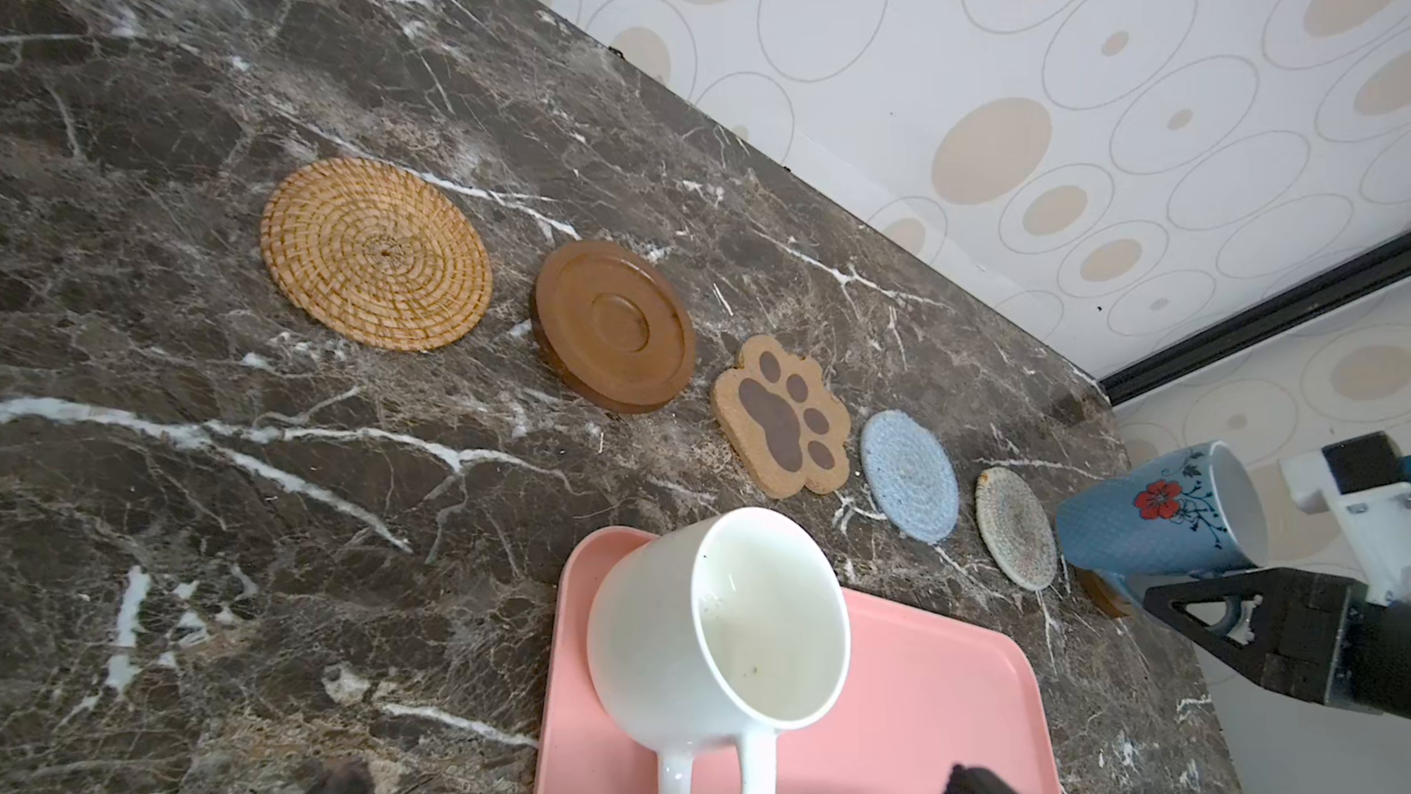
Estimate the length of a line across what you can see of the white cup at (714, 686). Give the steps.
Physical size ≈ 10.6 cm
Edges: (624, 730), (848, 623)
Size in pixels = √((848 - 624)² + (730 - 623)²) = 248 px
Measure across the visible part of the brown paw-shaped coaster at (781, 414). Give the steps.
Physical size ≈ 11.1 cm
Edges: (741, 350), (829, 491)
Size in pixels = √((829 - 741)² + (491 - 350)²) = 166 px
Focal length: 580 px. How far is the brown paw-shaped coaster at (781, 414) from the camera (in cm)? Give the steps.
Distance = focal length · physical size / size in pixels = 580 · 11.1 / 166 = 38.8 cm
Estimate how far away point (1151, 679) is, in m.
0.55
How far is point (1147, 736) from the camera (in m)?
0.51
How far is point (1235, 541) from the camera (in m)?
0.36
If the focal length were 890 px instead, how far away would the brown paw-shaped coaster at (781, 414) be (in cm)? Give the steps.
Distance = focal length · physical size / size in pixels = 890 · 11.1 / 166 = 59.5 cm
